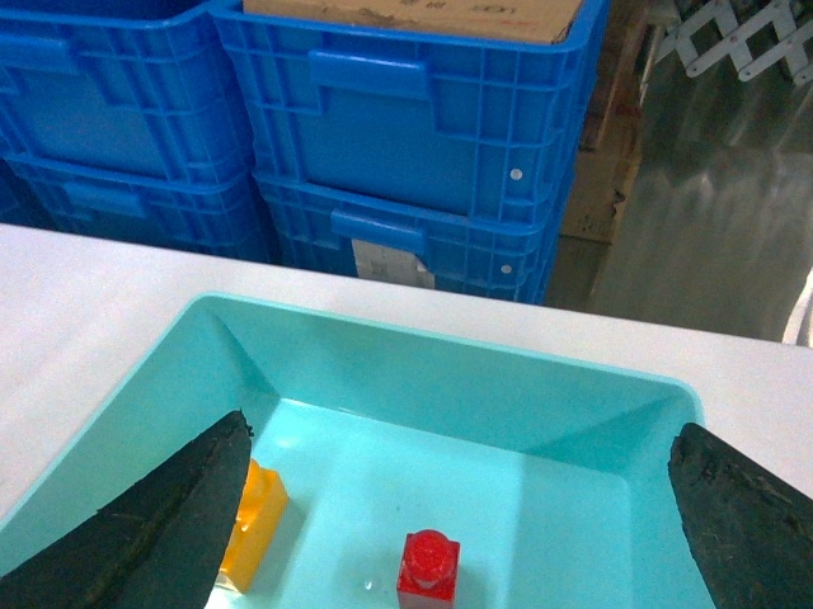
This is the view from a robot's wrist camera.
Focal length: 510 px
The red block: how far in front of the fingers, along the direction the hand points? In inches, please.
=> Estimated 3.3 inches.
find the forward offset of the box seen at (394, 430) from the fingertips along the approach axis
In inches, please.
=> About 8.4 inches.
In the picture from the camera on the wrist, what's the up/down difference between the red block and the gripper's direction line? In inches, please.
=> Looks like 6.9 inches down.
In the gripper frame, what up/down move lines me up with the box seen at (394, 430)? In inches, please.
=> Move the gripper 7.7 inches down.
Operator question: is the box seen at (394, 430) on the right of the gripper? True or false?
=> false
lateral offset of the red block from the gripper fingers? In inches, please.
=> 0.1 inches to the left, more or less.
